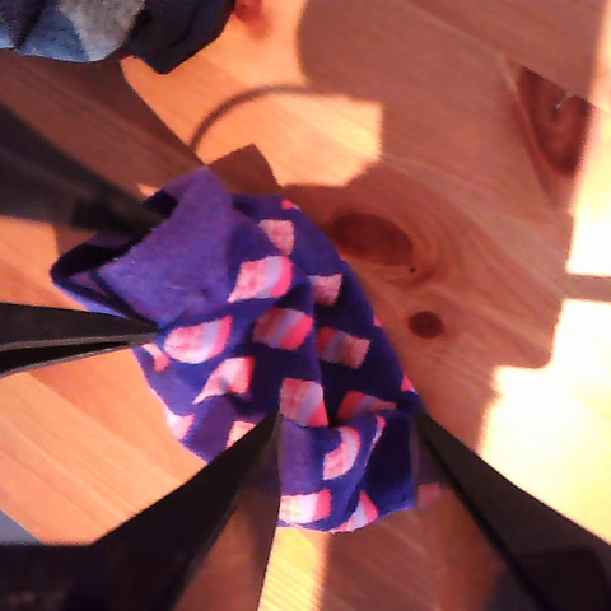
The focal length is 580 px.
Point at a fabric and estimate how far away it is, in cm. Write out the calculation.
Pixel: (266, 318)
Edges: (173, 432), (359, 286)
Size in pixels = √((359 - 173)² + (432 - 286)²) = 236 px
Actual size ≈ 8.8 cm
Distance = focal length × actual size / size in pixels = 580 × 8.8 / 236 = 21.6 cm
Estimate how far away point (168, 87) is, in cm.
24.6
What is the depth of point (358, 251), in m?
0.237
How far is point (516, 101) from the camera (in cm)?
21.0
